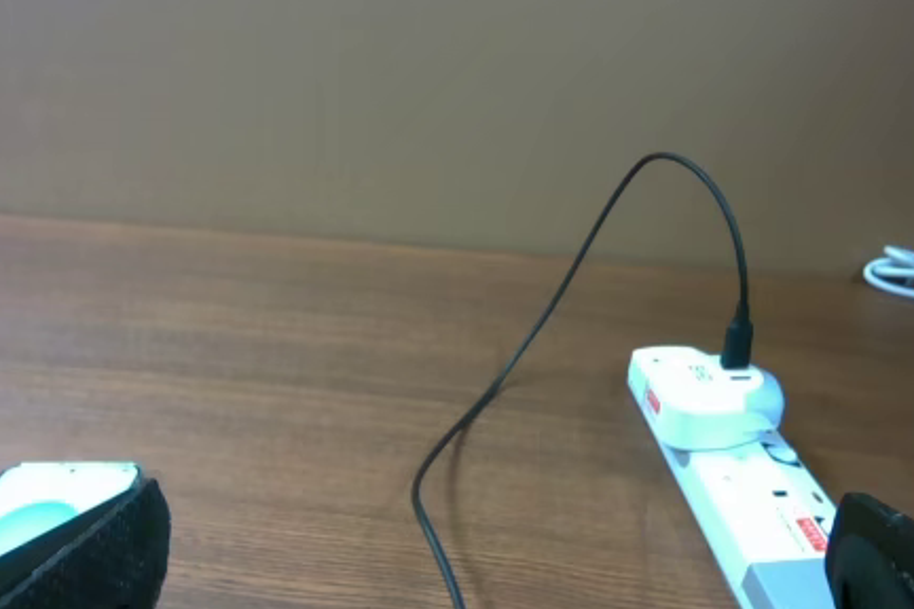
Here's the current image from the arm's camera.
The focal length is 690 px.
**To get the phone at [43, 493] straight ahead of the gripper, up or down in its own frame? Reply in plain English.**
Go down.

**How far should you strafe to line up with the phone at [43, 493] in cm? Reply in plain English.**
Just about 22.0 centimetres left.

